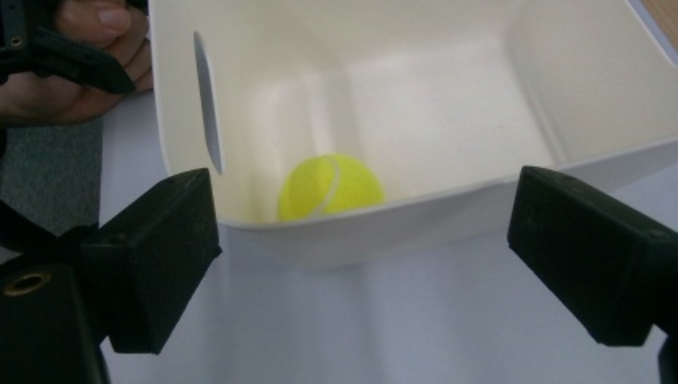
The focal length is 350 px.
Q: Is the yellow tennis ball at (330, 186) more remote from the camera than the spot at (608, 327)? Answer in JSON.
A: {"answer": true}
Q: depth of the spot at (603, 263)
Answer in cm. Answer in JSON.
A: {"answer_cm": 7.2}
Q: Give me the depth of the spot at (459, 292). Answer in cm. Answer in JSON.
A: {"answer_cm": 23.7}
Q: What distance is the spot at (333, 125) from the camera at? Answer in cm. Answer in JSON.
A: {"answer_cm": 28.3}
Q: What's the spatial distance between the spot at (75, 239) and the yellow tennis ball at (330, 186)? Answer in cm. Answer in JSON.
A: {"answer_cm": 30.4}
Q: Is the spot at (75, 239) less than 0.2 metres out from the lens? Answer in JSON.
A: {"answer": false}
